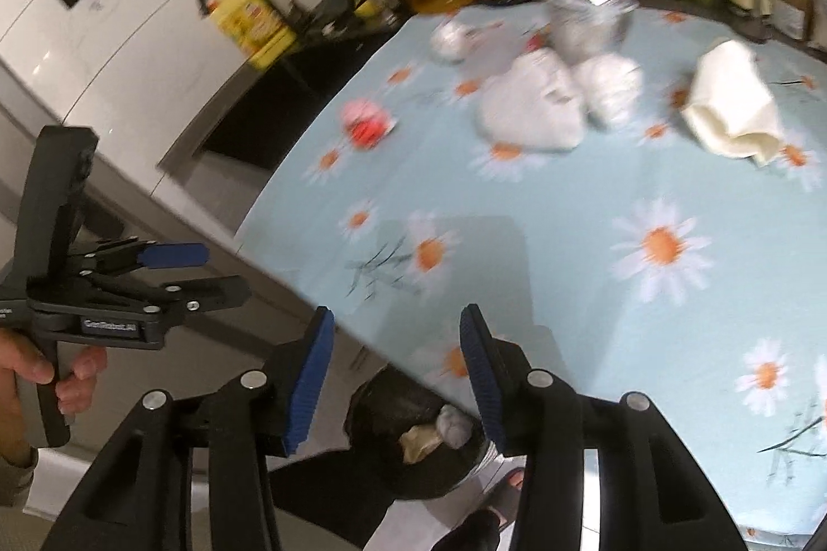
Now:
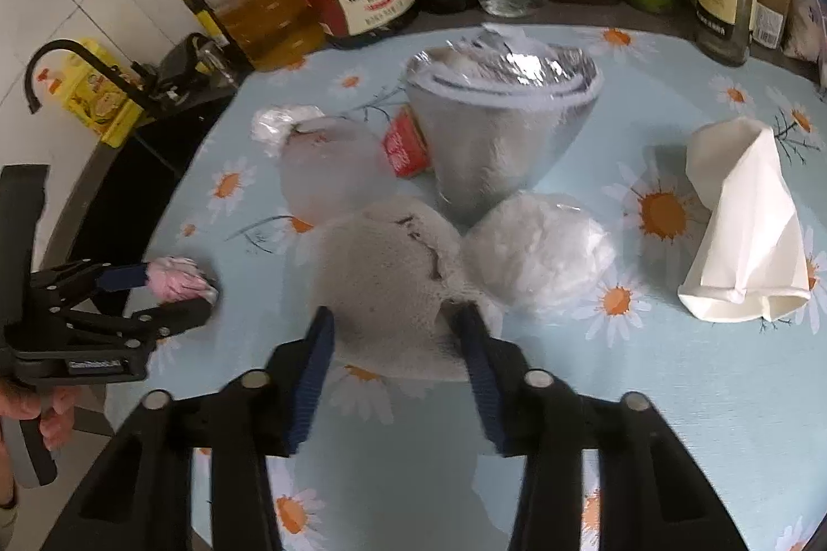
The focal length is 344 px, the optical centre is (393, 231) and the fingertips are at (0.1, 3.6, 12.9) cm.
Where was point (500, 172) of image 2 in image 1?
[587, 48]
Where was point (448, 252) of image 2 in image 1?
[563, 74]
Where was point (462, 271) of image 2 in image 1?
[566, 82]
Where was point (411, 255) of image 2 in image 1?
[536, 75]
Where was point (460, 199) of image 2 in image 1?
[568, 59]
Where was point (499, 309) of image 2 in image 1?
[584, 99]
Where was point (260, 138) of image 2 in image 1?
[438, 39]
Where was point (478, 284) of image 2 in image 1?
[574, 87]
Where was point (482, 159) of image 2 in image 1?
[581, 36]
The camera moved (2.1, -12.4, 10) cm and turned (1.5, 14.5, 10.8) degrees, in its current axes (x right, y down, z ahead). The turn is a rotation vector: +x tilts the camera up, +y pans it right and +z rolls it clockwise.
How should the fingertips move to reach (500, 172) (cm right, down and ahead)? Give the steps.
In image 1: (587, 48)
Lens distortion: too large to triangulate
Depth by eye: about 11.8 cm
Right of the camera: about 3.8 cm
Down from the camera: about -2.1 cm
Offset = (right, down, depth) - fingertips = (3.8, -2.1, 11.8) - (0.1, 3.6, 12.9) = (3.7, -5.7, -1.1) cm
Is that point where the fingertips would close? no
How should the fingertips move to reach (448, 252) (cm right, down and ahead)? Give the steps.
In image 1: (563, 74)
Lens distortion: too large to triangulate
Depth by eye: about 11.8 cm
Right of the camera = (x - centre x) * depth / focal length = (448 - 393) * 11.8 / 344 = 1.9 cm
Down from the camera = (y - centre y) * depth / focal length = (252 - 231) * 11.8 / 344 = 0.7 cm
Offset = (right, down, depth) - fingertips = (1.9, 0.7, 11.8) - (0.1, 3.6, 12.9) = (1.8, -2.9, -1.1) cm
Is that point where the fingertips would close? no
